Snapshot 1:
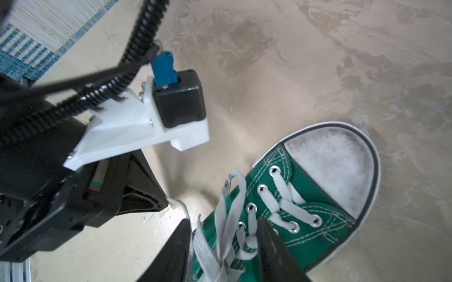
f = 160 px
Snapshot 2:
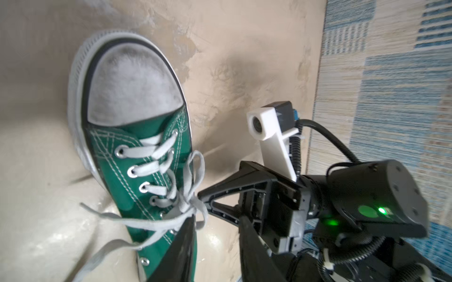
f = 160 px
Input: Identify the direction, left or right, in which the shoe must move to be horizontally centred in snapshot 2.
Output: right
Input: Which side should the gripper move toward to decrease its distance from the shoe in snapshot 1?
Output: right
